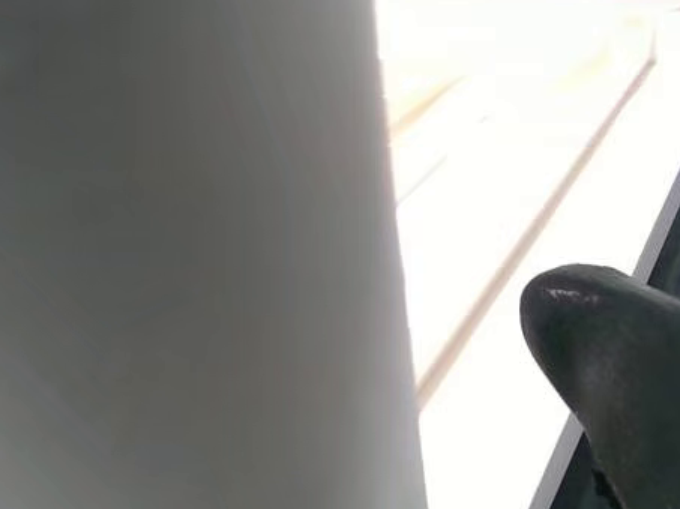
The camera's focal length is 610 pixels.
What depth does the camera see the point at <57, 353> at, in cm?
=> 6.9 cm
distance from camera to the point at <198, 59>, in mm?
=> 69 mm
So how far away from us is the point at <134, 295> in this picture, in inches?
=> 2.8 in
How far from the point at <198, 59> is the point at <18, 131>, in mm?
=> 21 mm
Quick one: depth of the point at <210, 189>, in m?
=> 0.074 m
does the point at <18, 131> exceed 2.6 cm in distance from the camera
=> yep
